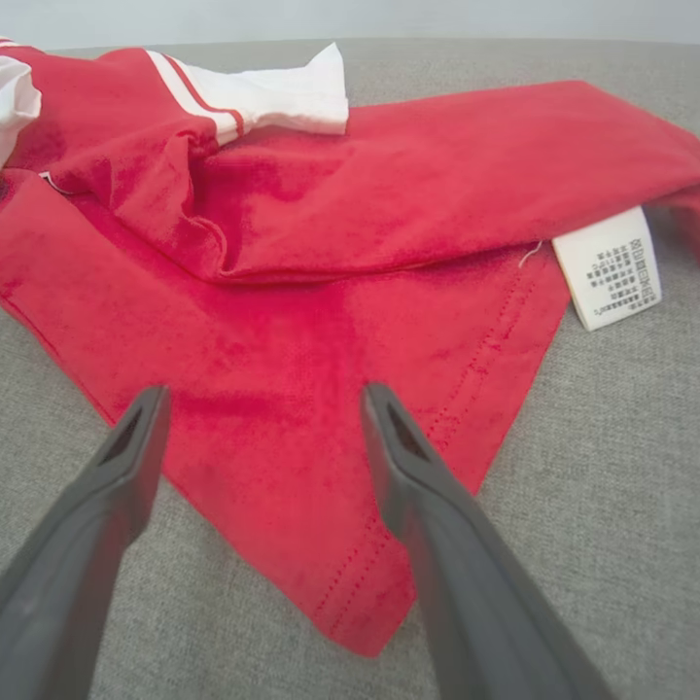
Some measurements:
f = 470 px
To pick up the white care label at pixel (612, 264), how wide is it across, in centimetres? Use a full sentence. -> For the white care label at pixel (612, 264), the width is 3 cm.
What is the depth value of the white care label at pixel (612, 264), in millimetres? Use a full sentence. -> The white care label at pixel (612, 264) lies at roughly 145 mm from the camera.
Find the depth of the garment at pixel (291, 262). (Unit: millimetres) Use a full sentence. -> The garment at pixel (291, 262) appears at a camera distance of 161 mm.
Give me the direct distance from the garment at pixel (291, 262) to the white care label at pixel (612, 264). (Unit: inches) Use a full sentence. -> As the crow flies, the garment at pixel (291, 262) to the white care label at pixel (612, 264) is 4 in.
